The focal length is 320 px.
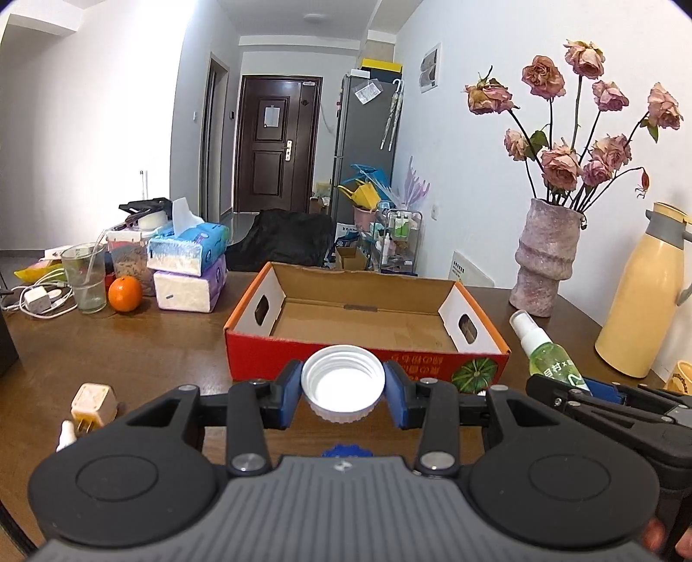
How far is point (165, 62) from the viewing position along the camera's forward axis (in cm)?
189.8

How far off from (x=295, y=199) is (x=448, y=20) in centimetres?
348.5

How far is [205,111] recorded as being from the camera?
2988 millimetres

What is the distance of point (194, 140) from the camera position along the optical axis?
2788 millimetres

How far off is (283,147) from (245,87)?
1.124 meters

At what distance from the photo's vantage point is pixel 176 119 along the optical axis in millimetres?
2226

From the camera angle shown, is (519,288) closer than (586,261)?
Yes

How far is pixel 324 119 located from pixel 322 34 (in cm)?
130.1

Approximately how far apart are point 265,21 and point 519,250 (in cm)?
420.2

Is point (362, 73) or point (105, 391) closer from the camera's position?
point (105, 391)

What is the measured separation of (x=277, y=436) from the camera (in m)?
0.295

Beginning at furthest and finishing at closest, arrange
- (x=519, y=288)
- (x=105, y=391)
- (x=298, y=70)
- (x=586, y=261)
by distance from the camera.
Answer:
(x=298, y=70)
(x=586, y=261)
(x=519, y=288)
(x=105, y=391)

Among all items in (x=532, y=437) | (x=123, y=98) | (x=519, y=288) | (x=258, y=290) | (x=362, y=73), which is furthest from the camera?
(x=362, y=73)

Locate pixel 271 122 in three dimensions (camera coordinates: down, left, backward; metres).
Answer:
(-2.405, 1.064, -4.166)

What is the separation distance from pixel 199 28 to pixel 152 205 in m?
2.965

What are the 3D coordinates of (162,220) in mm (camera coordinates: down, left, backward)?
(-122, 327, -506)

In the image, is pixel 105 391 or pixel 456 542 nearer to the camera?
pixel 456 542

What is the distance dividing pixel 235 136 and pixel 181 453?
492.1cm

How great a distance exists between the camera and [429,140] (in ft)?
6.680

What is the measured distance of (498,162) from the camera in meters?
1.215

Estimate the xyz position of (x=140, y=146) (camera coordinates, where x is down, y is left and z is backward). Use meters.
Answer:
(-1.211, 1.743, -2.161)

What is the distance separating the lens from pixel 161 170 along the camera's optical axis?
228.9 cm

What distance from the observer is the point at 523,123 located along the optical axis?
99.9 centimetres
